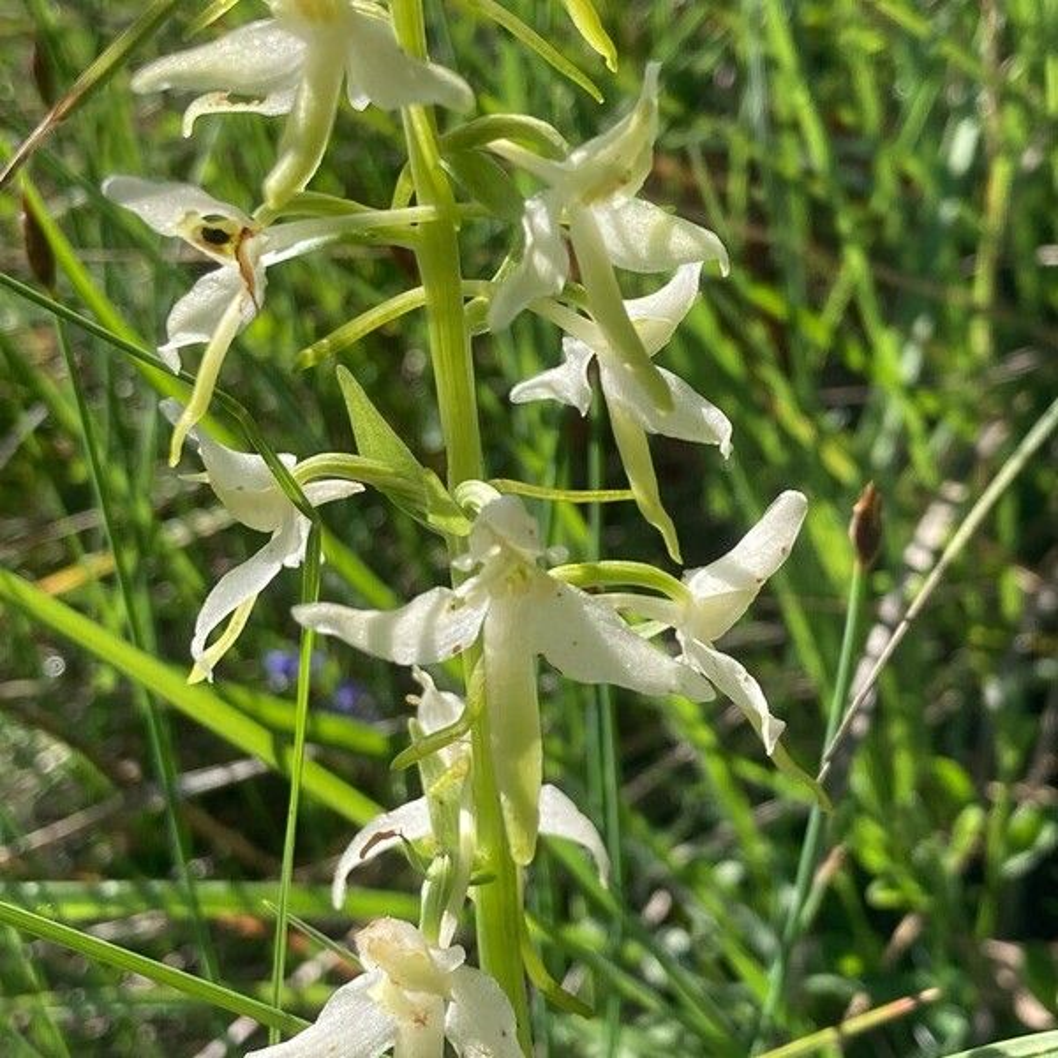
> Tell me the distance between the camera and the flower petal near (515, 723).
around 121 millimetres
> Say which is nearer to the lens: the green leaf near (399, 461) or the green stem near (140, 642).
the green leaf
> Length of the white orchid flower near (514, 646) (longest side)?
around 21 millimetres
